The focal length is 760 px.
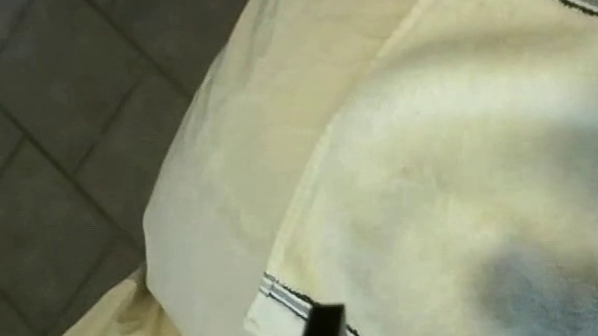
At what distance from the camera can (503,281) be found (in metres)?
0.374

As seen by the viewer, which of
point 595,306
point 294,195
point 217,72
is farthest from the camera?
point 217,72

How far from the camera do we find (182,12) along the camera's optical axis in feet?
4.967

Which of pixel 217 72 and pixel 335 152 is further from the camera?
pixel 217 72

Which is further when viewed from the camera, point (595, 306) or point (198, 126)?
point (198, 126)

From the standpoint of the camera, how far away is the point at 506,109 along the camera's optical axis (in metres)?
0.376

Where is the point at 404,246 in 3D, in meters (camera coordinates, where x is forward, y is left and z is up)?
(0.397, -0.056, -0.041)

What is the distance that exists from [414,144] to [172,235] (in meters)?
0.203

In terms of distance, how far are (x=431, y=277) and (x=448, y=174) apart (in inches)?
2.16

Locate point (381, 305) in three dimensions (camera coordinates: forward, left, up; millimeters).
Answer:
(405, -45, -74)

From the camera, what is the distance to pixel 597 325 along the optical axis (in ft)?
1.158

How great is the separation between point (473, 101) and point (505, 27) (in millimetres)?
40

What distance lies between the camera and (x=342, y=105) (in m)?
0.416

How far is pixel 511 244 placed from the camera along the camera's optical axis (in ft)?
1.222

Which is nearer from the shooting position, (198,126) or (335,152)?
(335,152)

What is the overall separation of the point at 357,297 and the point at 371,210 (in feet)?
0.162

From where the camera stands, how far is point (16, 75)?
5.540 ft

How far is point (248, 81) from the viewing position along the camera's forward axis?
1.505ft

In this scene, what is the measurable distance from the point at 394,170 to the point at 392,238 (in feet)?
0.118

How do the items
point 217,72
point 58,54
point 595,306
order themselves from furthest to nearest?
point 58,54
point 217,72
point 595,306

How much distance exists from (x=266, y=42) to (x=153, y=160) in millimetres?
1117

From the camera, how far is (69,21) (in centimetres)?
163.1

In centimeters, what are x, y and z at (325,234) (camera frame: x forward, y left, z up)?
(41.9, -1.5, -3.7)
